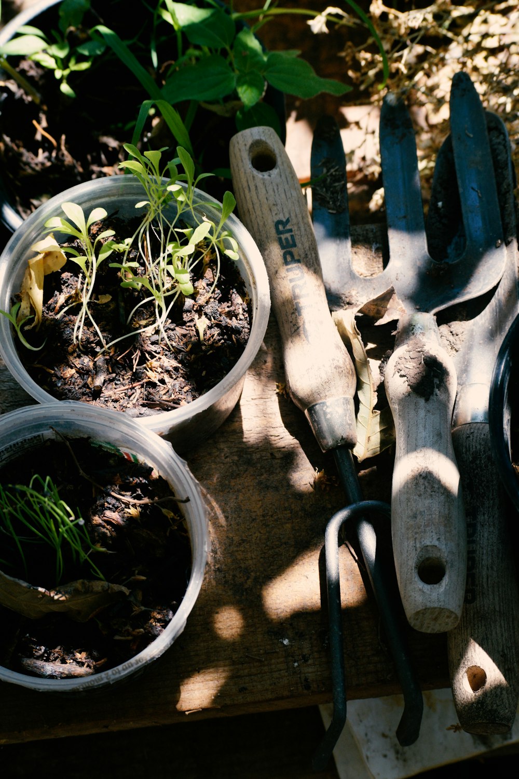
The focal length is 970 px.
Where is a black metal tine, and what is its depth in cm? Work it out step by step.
Position in the image: (385, 601)
Edges: (343, 446), (413, 743)
Size in the image = √((413 − 343)² + (743 − 446)²) = 305 px
Actual size ≈ 11.8 cm
Distance from the camera = focal length × actual size ÷ size in the image = 970 × 11.8 ÷ 305 = 37.5 cm
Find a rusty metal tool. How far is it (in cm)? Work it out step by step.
Position in the image: (309, 347)
Edges: (262, 127), (402, 739)
Size in the image = √((402 − 262)² + (739 − 127)²) = 628 px
Actual size ≈ 25.9 cm
Distance from the camera = focal length × actual size ÷ size in the image = 970 × 25.9 ÷ 628 = 40.0 cm
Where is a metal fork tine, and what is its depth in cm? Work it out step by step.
Position in the image: (330, 210)
Edges: (324, 116), (337, 308)
Size in the image = √((337 − 324)² + (308 − 116)²) = 192 px
Actual size ≈ 8.5 cm
Distance from the camera = focal length × actual size ÷ size in the image = 970 × 8.5 ÷ 192 = 42.9 cm
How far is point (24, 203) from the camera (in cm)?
43.4
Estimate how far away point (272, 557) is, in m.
0.39
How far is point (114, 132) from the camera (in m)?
0.44
